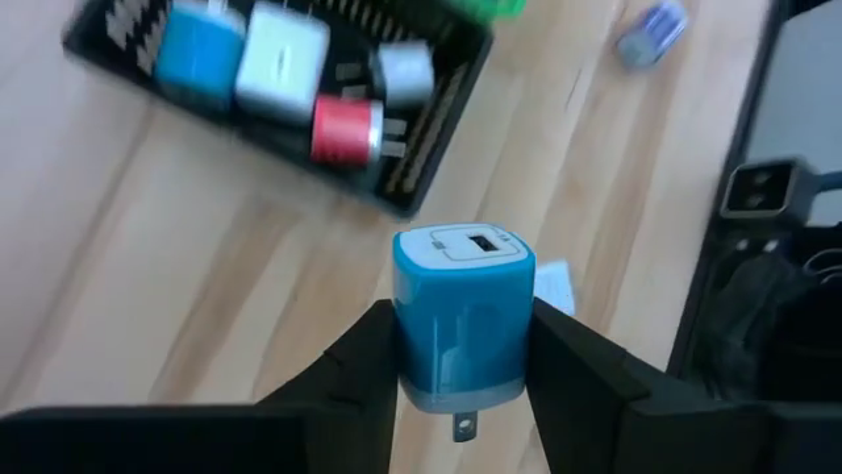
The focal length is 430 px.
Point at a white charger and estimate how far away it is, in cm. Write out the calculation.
Pixel: (279, 77)
Edges: (243, 54), (321, 72)
Span in pixels = √((321 - 243)² + (72 - 54)²) = 80 px
Actual span ≈ 3.7 cm
Distance = focal length · actual span / span in pixels = 430 · 3.7 / 80 = 19.9 cm
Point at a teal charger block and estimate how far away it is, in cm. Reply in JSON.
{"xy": [463, 262], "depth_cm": 8.6}
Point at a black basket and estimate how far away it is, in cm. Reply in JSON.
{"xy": [366, 21], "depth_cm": 23.8}
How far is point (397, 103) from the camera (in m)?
0.23
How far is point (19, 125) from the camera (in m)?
0.20
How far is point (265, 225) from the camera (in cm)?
23.1
